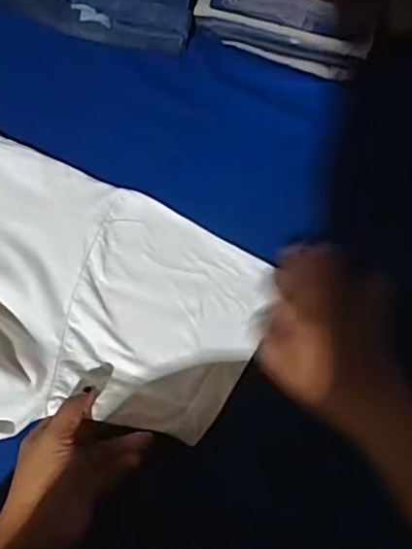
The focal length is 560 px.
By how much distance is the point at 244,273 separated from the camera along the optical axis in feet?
1.703

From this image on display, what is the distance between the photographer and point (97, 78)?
0.621 m

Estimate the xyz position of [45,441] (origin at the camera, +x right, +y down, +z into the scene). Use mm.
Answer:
(-120, 125, 403)

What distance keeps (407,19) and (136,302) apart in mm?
404

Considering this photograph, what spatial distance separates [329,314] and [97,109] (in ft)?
1.163

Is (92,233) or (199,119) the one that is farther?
(199,119)

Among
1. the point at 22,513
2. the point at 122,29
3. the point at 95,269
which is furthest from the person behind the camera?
the point at 122,29

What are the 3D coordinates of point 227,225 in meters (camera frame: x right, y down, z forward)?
(0.022, -0.054, 0.652)

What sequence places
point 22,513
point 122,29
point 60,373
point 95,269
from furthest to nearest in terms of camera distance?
point 122,29
point 95,269
point 60,373
point 22,513

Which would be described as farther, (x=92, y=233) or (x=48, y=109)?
(x=48, y=109)

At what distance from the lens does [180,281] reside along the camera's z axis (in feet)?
1.706

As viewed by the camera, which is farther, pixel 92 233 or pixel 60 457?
pixel 92 233

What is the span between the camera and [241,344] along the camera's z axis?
19.50 inches

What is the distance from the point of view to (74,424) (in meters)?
0.414

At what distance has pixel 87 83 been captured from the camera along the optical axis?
2.041 ft

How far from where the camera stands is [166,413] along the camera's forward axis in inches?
18.49

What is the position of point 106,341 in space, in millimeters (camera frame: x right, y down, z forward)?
(-90, 60, 494)

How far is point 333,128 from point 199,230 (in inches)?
7.01

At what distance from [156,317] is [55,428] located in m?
0.142

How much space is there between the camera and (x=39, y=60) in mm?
606

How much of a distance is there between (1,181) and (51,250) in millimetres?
88

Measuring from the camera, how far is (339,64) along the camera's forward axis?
0.585 m

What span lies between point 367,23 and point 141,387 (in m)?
0.405
